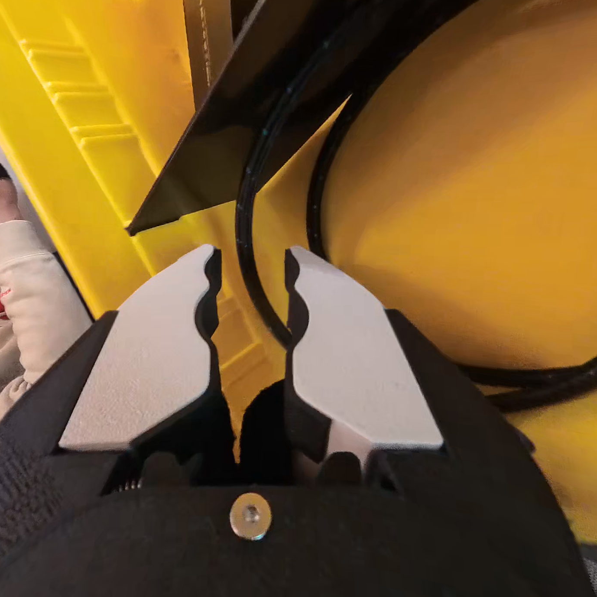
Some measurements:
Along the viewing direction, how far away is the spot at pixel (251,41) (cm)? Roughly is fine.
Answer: The spot at pixel (251,41) sits about 7 cm away.
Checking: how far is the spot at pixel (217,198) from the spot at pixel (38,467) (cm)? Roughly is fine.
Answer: Best guess: 12 cm.
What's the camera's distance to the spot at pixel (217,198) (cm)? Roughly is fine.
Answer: 15 cm from the camera.
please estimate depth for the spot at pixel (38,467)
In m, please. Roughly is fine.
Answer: 0.06 m, roughly.
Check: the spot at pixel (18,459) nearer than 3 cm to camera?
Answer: Nope
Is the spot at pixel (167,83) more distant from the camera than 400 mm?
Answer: Nope
